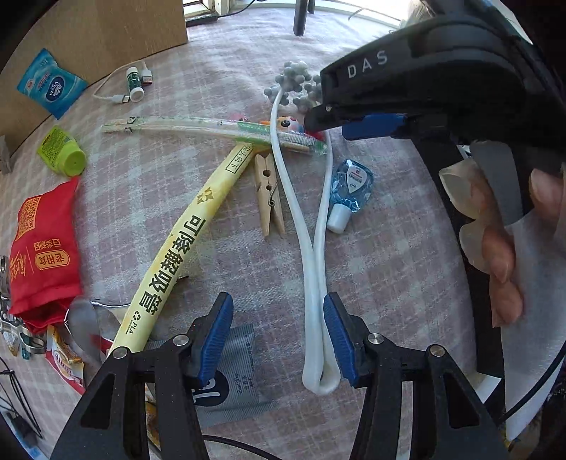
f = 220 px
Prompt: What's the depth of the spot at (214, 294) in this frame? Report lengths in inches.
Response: 4.9 inches

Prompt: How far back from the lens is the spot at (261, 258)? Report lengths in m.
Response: 0.133 meters

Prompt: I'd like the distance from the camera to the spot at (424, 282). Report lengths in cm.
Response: 14.5 centimeters

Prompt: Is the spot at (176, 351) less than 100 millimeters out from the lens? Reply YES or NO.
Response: YES

